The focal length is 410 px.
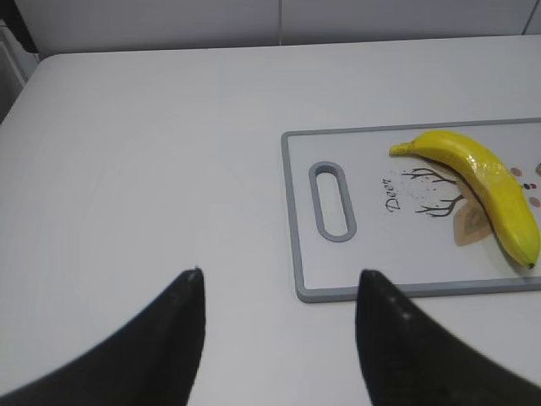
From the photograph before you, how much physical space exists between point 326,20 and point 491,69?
0.849 ft

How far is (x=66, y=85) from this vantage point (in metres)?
0.617

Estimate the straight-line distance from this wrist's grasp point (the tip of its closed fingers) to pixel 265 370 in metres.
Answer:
0.241

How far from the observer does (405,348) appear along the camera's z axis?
0.082m

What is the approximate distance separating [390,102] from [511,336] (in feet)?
1.057

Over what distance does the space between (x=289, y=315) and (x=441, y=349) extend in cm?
29.7

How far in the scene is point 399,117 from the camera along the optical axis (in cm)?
53.8

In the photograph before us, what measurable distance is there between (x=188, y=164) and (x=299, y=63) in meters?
0.259

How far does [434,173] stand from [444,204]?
4.3cm

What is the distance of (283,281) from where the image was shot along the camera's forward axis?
38.6cm

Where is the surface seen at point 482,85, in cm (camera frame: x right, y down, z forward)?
(29.0, -14.6, 57.8)

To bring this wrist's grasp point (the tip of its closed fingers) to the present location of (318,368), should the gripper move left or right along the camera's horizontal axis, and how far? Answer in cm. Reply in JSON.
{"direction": "right", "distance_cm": 3.4}

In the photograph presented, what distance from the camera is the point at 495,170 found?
418 mm

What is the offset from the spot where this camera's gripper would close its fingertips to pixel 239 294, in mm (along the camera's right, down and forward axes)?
(-32, 62, 258)

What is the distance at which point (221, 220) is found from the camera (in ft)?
1.431

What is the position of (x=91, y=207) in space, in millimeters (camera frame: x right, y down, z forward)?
(-197, 18, 454)

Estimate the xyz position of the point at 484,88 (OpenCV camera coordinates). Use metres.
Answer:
(0.291, -0.140, 0.573)

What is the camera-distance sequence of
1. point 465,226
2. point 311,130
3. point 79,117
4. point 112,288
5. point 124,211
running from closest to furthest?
point 112,288, point 465,226, point 124,211, point 311,130, point 79,117

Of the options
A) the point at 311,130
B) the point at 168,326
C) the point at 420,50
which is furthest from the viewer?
the point at 420,50

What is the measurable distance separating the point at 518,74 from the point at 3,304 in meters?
0.683

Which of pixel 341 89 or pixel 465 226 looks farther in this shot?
pixel 341 89

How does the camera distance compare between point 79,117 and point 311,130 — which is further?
point 79,117

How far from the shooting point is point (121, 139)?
52.9 cm

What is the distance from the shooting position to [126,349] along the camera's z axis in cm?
7.7

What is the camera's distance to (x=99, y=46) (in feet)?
2.250

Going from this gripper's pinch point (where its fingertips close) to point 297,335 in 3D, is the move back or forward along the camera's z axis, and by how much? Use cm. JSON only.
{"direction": "forward", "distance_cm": 23.1}

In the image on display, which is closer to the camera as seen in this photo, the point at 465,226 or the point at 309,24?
the point at 465,226
